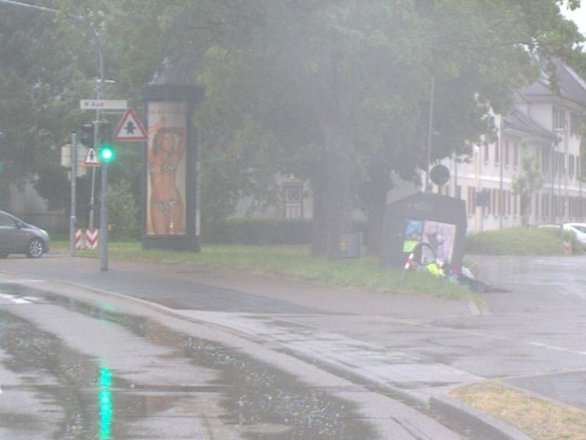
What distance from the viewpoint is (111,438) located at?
54930mm

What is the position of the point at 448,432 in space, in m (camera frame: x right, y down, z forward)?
(1.01, 1.37, 16.62)

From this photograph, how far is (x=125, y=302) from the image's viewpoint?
54832 mm

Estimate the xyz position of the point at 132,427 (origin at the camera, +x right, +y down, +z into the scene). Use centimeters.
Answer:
(-348, 448, 5487)

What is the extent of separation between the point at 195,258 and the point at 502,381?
35709 mm

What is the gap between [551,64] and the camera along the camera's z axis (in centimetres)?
6048

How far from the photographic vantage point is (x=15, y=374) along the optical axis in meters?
21.2

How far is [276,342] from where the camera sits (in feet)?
87.2

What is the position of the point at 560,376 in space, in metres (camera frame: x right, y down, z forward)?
(2.28, 1.32, 21.74)

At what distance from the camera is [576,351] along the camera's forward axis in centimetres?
2505

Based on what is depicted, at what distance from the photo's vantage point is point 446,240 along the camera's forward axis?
4891 cm

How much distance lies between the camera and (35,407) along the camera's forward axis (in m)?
17.9

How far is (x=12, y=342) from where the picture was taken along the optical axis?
84.5ft
